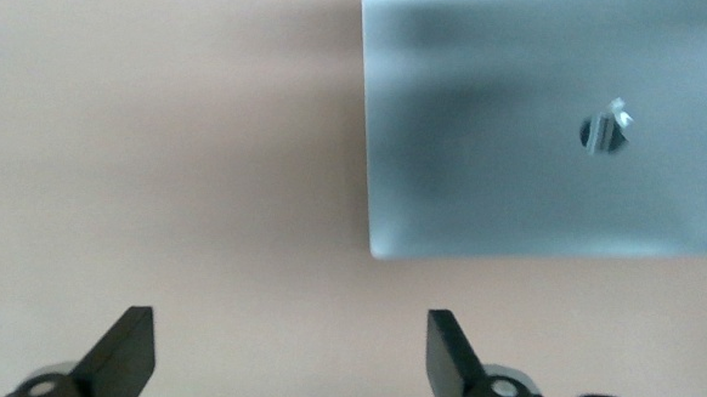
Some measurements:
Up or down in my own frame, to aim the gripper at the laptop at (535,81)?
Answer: up
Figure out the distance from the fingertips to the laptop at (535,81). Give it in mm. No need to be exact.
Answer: 217 millimeters
